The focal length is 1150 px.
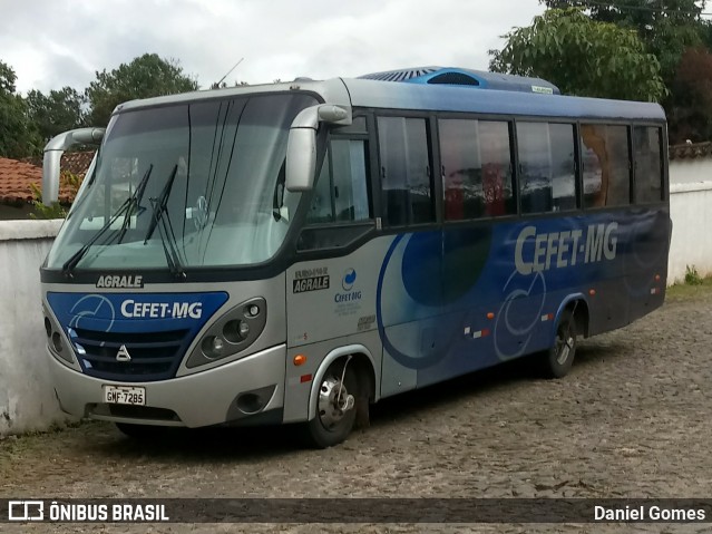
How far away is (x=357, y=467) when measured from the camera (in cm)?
815

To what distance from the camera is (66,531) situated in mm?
6723

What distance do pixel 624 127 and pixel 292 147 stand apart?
6.64 m

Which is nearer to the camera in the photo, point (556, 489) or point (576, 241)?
point (556, 489)

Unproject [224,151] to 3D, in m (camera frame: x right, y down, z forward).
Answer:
(-0.96, -0.85, 8.44)

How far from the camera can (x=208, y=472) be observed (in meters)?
8.18

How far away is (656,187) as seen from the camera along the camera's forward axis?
14029mm

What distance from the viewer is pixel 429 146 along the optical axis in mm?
9937

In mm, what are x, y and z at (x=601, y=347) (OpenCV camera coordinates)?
(3150, 1031, 14827)

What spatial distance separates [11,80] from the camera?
4519 centimetres

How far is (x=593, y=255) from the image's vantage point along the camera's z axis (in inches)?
501

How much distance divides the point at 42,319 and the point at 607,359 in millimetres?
6825

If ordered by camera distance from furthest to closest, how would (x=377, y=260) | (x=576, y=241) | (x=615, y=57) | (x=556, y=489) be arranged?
(x=615, y=57) → (x=576, y=241) → (x=377, y=260) → (x=556, y=489)

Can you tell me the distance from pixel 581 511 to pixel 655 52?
44228mm

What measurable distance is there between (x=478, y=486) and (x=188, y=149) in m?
3.26

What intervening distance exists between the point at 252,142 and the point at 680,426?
13.7ft

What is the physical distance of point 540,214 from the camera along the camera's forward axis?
11.7 meters

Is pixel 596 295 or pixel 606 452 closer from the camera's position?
pixel 606 452

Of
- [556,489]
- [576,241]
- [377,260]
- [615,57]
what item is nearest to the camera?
[556,489]

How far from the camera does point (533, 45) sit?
2697cm

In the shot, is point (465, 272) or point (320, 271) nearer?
point (320, 271)

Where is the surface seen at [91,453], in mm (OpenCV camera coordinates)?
(-2067, 1457, 9032)

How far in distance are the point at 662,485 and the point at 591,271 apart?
18.0 ft
